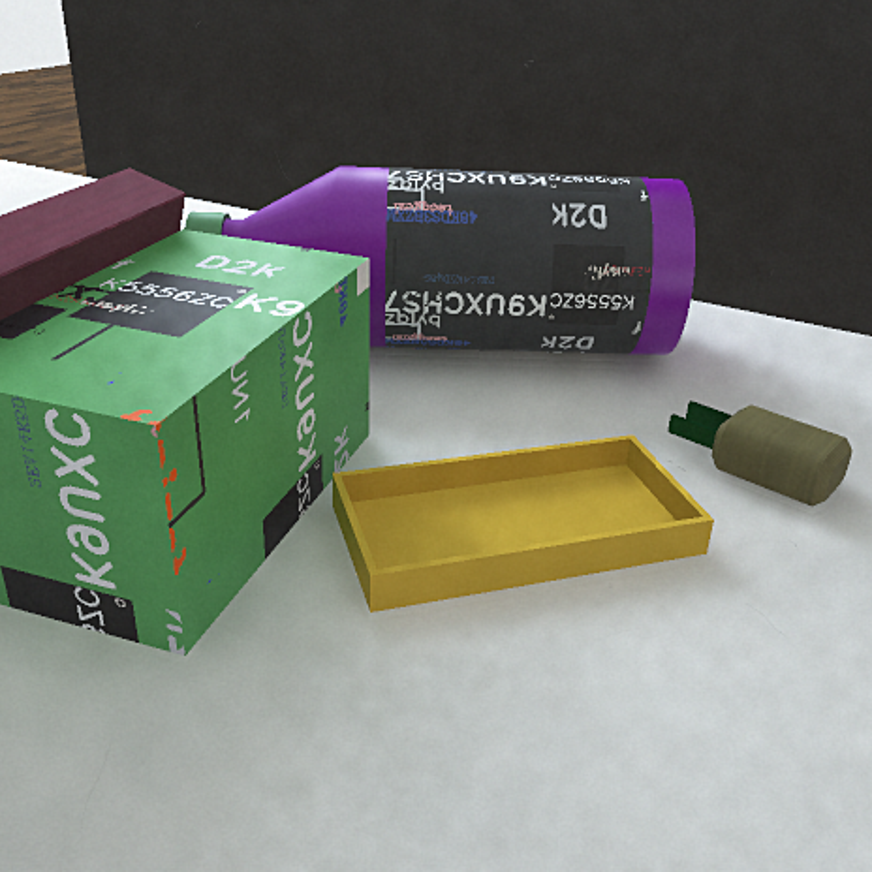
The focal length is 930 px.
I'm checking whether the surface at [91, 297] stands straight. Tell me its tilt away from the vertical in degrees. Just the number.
90

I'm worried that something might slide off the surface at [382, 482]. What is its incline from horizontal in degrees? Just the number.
89

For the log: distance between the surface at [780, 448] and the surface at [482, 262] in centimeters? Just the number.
12

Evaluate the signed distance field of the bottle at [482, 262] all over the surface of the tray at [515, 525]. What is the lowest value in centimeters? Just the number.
6

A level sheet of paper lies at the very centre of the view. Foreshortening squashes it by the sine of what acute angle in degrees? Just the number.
30

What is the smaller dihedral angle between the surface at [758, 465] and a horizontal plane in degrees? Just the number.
89

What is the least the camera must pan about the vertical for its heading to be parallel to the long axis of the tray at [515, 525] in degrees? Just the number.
72

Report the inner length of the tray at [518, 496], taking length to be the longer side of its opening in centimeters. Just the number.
9

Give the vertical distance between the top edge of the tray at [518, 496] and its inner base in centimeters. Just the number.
1

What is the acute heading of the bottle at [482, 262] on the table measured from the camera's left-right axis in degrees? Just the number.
1

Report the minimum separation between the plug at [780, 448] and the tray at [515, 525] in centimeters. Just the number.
2

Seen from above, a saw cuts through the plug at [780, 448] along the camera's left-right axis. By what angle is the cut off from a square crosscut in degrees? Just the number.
51

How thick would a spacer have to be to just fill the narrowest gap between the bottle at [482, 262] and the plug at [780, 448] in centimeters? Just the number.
4

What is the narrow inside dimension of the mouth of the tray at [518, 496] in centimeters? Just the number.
4

